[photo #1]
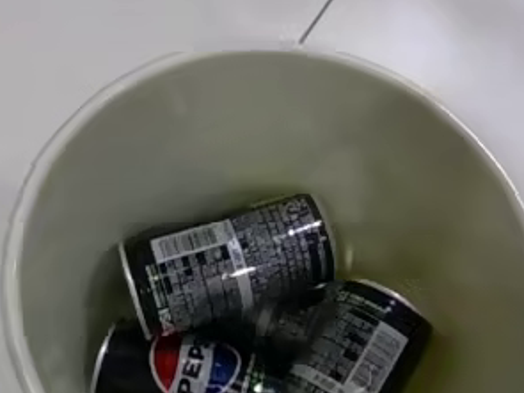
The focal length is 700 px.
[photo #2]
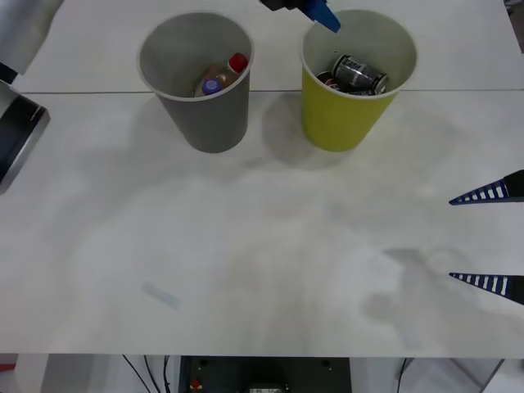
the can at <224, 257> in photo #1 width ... 5.1 cm
